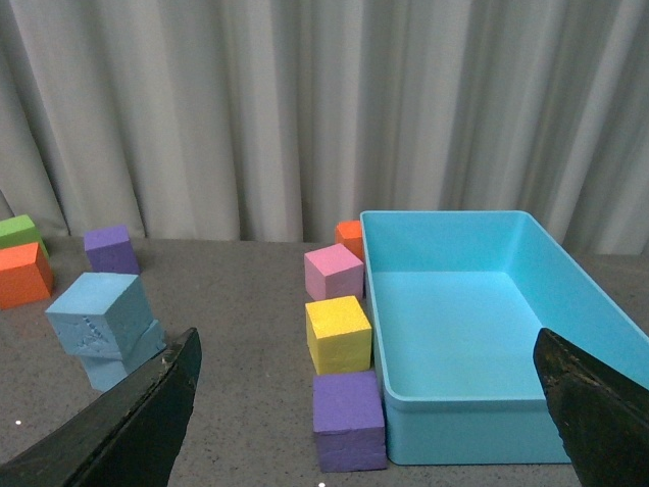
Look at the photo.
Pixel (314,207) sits 73.6cm from the camera.
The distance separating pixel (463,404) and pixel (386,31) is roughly 52.2cm.
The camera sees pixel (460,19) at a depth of 54.0cm.
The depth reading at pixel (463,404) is 30.4cm.
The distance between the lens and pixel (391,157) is 70.2cm.
